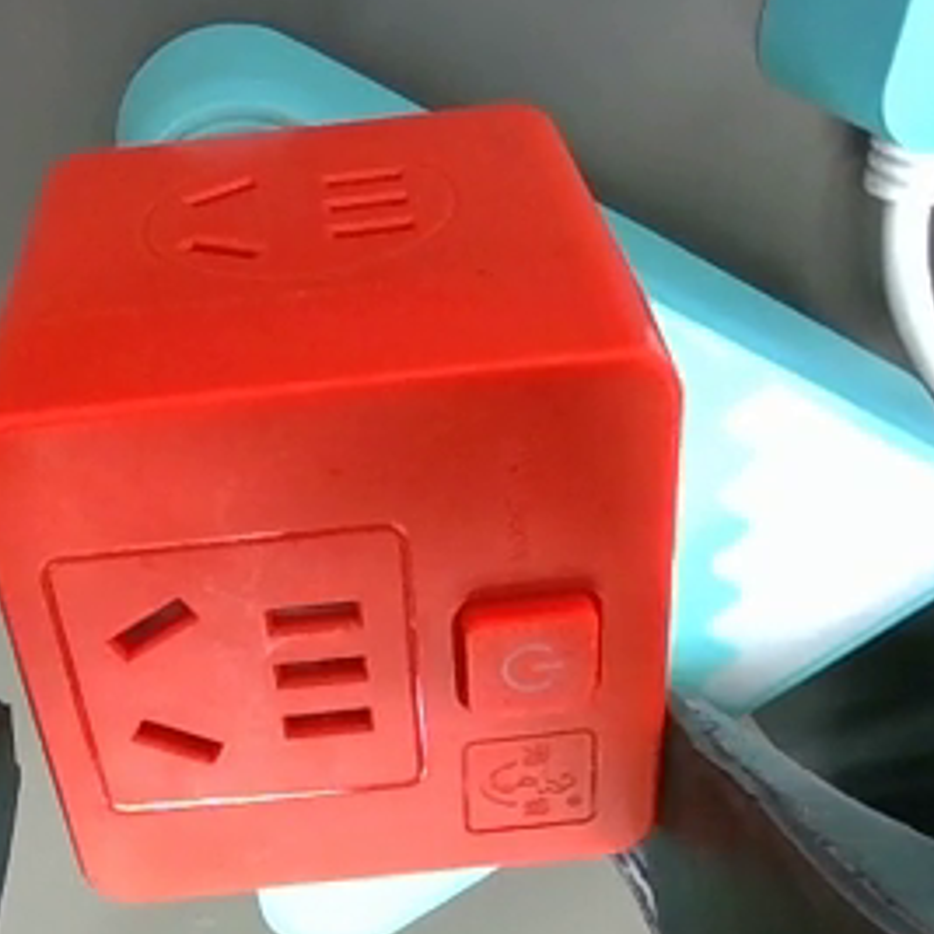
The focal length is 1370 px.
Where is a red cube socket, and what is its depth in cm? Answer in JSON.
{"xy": [320, 449], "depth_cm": 10.8}
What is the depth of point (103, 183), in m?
0.13
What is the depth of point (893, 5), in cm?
17.5
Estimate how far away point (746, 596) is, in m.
0.20
